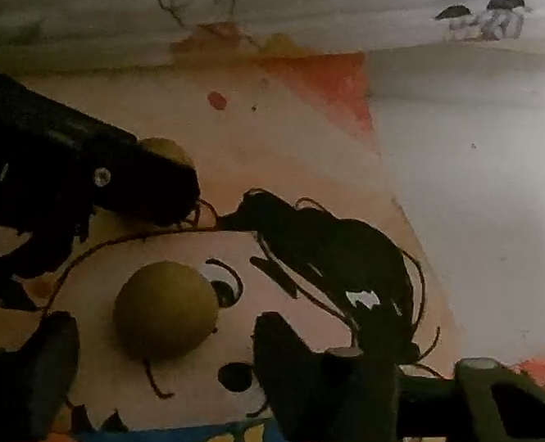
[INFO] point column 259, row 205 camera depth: 8.1 inches
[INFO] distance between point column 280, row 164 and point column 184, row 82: 1.8 inches
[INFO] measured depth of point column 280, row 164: 8.5 inches
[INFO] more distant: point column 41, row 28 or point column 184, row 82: point column 184, row 82
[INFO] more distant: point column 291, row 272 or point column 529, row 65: point column 529, row 65
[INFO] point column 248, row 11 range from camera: 7.4 inches
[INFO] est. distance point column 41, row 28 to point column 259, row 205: 3.6 inches
